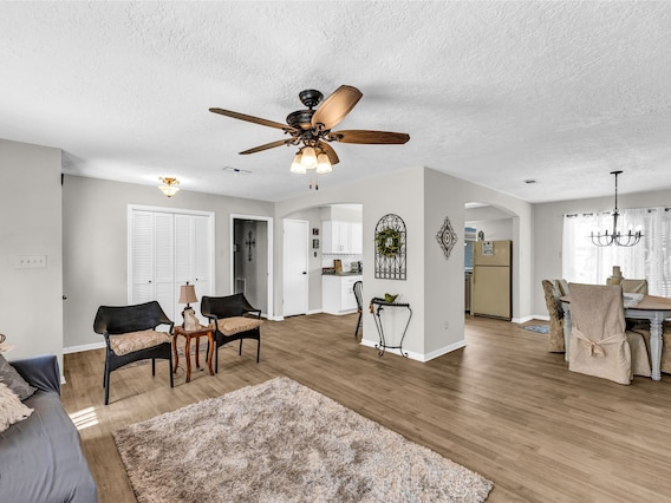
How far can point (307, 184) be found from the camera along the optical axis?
4.98 meters

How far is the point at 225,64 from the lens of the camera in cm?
182

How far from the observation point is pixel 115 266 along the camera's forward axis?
465 centimetres

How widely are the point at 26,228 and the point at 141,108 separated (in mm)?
1870

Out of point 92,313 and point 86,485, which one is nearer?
point 86,485

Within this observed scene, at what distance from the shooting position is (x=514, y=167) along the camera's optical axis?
4.07 meters

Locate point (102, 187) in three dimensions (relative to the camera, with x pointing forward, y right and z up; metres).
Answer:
(4.54, -3.34, 0.92)

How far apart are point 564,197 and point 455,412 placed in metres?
5.25

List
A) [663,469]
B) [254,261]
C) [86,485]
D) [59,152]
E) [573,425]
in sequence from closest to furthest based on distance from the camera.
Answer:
[86,485], [663,469], [573,425], [59,152], [254,261]

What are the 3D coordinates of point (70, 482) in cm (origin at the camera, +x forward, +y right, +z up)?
(132, -111, -96)

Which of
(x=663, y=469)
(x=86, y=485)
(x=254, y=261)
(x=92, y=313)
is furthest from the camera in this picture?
(x=254, y=261)

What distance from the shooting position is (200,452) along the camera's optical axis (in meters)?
2.12

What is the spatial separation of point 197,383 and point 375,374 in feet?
6.14

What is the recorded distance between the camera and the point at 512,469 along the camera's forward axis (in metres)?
2.05

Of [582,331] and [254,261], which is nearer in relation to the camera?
[582,331]

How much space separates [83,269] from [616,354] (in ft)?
21.4

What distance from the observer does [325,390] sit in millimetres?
3168

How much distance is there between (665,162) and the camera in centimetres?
384

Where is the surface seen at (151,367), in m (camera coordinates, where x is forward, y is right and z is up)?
(3.62, -2.08, -1.32)

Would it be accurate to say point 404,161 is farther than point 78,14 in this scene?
Yes

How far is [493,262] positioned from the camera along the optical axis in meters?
6.76

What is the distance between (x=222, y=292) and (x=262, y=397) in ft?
10.3

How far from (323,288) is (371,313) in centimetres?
289
